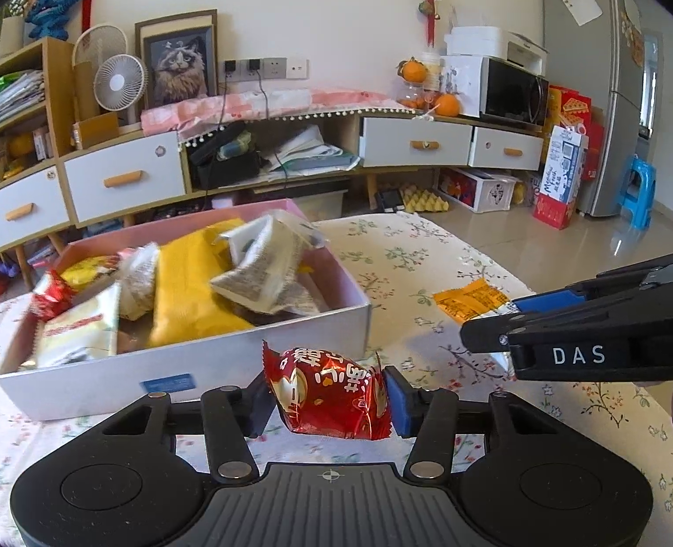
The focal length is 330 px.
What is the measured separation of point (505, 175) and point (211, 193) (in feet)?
4.032

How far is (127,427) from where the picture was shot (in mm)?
71

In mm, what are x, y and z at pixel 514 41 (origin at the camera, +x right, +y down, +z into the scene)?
(711, -947, 927)

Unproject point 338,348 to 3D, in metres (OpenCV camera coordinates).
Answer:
(0.001, 0.046, 0.197)

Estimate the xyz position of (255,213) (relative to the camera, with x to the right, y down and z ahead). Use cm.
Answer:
(-8.5, -6.4, 33.5)

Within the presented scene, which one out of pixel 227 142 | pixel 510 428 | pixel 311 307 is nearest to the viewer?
pixel 510 428

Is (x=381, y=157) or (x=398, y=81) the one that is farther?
(x=398, y=81)

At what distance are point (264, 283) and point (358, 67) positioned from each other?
49.78 inches

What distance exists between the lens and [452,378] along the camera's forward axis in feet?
0.646

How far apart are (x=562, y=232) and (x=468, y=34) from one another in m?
0.974

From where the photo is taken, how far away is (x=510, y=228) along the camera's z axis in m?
1.236

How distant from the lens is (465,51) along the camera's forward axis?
1.050 meters

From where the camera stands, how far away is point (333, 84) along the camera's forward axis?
1.143 metres

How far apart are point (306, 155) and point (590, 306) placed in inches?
39.05

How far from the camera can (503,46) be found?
36.32 inches

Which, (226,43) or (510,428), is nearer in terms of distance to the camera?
(510,428)

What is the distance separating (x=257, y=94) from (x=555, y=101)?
1360 mm

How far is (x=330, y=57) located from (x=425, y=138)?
49.4 cm

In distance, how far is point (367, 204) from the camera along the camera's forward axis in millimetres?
1254

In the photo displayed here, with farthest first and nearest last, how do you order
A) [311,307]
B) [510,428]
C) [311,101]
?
1. [311,101]
2. [311,307]
3. [510,428]

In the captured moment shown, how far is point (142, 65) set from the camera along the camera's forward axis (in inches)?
28.11

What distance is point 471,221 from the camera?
1251 millimetres

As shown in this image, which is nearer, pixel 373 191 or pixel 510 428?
pixel 510 428
